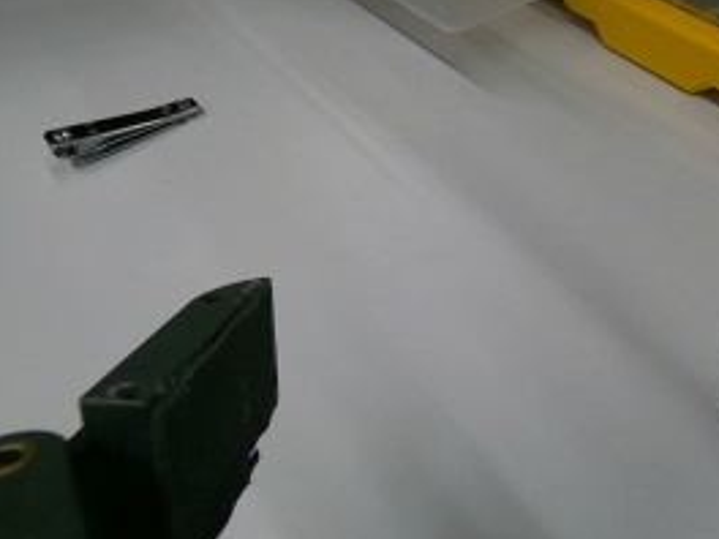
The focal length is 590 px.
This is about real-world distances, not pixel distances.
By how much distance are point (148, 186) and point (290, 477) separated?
5.31 inches

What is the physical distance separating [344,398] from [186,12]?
24.9 centimetres

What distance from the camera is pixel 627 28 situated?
24.6 centimetres

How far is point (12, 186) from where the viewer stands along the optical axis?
25.3 centimetres

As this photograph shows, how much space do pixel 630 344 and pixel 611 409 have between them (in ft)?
0.075

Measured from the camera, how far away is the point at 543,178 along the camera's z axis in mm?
215

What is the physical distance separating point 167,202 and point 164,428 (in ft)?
0.589

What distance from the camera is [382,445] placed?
16.1 centimetres

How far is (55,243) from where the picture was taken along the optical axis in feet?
0.751

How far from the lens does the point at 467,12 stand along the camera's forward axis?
0.235 metres

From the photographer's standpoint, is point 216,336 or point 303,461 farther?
point 303,461

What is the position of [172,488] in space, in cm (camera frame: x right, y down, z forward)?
(-2.0, 2.4, 6.8)

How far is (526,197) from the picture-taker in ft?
0.691

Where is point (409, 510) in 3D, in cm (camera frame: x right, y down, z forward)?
(1.3, 6.1, 14.9)

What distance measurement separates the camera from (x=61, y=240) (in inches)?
9.03

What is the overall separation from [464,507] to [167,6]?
0.304m

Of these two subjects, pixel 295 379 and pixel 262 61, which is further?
pixel 262 61

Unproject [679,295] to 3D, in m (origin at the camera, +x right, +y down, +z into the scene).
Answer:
(0.101, 0.008, 0.175)

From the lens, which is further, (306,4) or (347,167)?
(306,4)

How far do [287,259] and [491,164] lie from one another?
85mm

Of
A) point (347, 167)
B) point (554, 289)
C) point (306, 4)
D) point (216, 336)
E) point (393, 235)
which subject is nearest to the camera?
point (216, 336)

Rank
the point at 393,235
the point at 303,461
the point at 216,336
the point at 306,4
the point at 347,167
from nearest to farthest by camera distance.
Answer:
1. the point at 216,336
2. the point at 303,461
3. the point at 393,235
4. the point at 347,167
5. the point at 306,4

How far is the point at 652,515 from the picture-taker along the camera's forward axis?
13.8 centimetres
